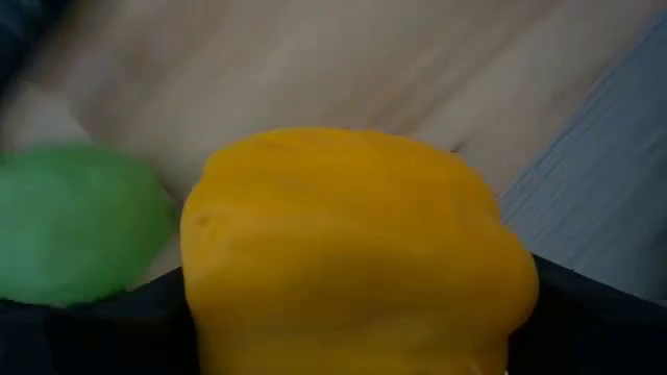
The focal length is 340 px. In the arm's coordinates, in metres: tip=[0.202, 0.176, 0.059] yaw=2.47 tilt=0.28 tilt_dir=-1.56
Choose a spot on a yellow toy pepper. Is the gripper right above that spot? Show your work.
Yellow toy pepper: pixel (354, 250)
Where the gripper would land: (367, 248)
Offset right in the picture ≈ 0.002 m
Offset up in the picture ≈ 0.014 m
Picture right, in the arm's axes = (cos(yaw), sin(yaw)) = (cos(2.47), sin(2.47)) = (-0.783, 0.622)
Picture up, in the arm's axes = (-sin(yaw), cos(yaw)) = (-0.622, -0.783)
Move = offset right × picture right + offset up × picture up = 0.002 × (-0.783, 0.622) + 0.014 × (-0.622, -0.783) = (-0.010, -0.010) m
Goal = tip + move = (0.202, 0.176) + (-0.010, -0.010) = (0.192, 0.166) m
Distance to move = √((-0.010)² + (-0.010)²) = 0.014 m
Lined up (within 0.02 m)? 0.014 < 0.02, so yes
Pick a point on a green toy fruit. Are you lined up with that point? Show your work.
Green toy fruit: pixel (72, 225)
Where the gripper would land: (367, 248)
Offset right in the picture ≈ -0.137 m
Offset up in the picture ≈ -0.003 m
Picture right, in the arm's axes = (cos(yaw), sin(yaw)) = (cos(2.47), sin(2.47)) = (-0.783, 0.622)
Picture up, in the arm's axes = (-sin(yaw), cos(yaw)) = (-0.622, -0.783)
Move = offset right × picture right + offset up × picture up = -0.137 × (-0.783, 0.622) + (-0.003) × (-0.622, -0.783) = (0.109, -0.083) m
Goal = tip + move = (0.202, 0.176) + (0.109, -0.083) = (0.311, 0.093) m
Distance to move = √(0.109² + (-0.083)²) = 0.137 m
Lined up (within 0.02 m)? 0.137 ≥ 0.02, so no
